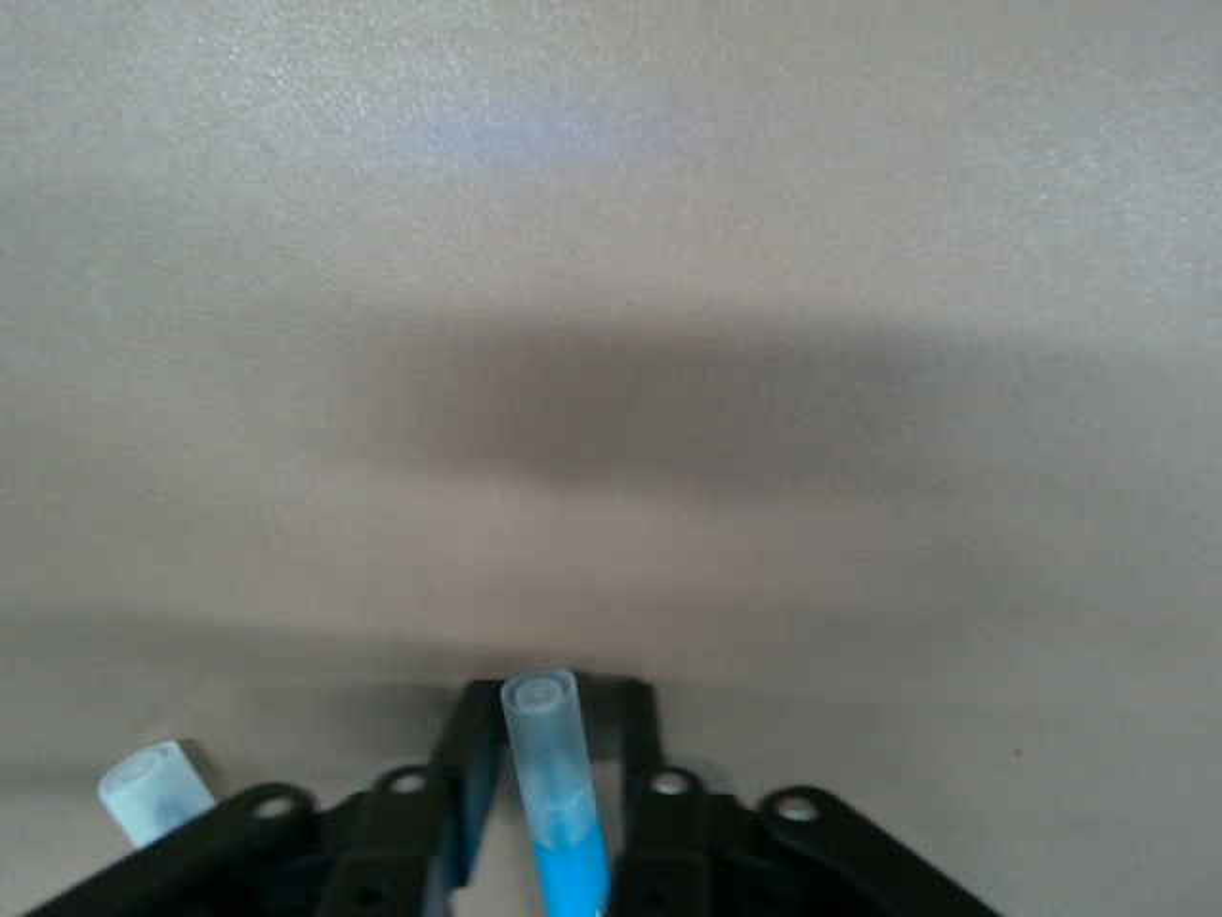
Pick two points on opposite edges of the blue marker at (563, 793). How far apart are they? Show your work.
True size ≈ 1.5 cm
Edges: (524, 800), (592, 789)
Size in pixels = √((592 - 524)² + (800 - 789)²) = 69 px
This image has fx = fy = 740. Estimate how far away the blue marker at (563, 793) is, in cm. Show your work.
Distance from the camera = focal length × true size / size in pixels = 740 × 1.5 / 69 = 16.1 cm
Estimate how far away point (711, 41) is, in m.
0.12
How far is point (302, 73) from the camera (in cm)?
12.1
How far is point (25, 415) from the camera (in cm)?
13.4
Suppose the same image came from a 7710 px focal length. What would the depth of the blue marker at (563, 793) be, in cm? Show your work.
Distance from the camera = focal length × true size / size in pixels = 7710 × 1.5 / 69 = 167.6 cm
